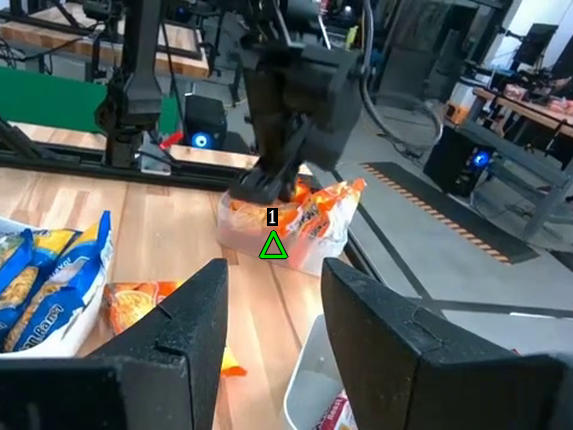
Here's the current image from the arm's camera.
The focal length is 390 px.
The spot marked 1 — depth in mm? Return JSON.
{"value_mm": 551}
